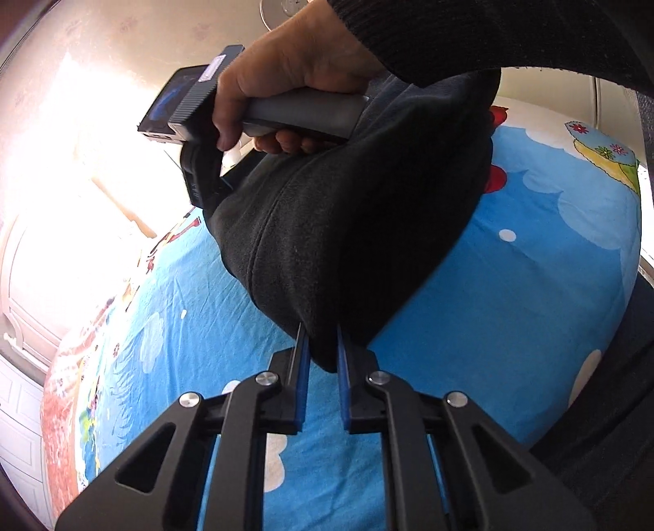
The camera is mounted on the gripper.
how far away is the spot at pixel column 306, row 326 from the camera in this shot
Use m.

Depth: 0.107 m.

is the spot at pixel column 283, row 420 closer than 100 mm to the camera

Yes.

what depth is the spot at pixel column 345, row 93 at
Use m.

Depth: 0.128 m.

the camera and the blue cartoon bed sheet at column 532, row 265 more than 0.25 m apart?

No.

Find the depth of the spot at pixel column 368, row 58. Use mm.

It's roughly 98 mm from the lens.

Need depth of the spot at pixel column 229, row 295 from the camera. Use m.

I'd say 0.231 m.

